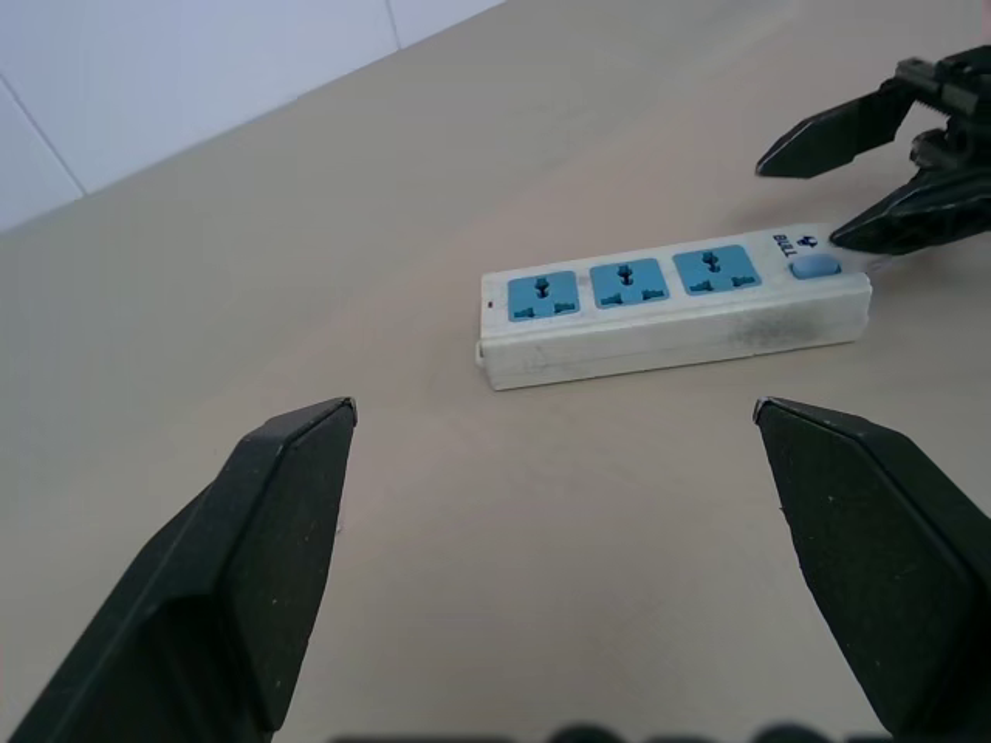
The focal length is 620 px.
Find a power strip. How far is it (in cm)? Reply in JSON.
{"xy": [771, 290], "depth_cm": 27.1}
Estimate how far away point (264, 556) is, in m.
0.066
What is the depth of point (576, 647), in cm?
20.6
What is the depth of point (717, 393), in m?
0.276
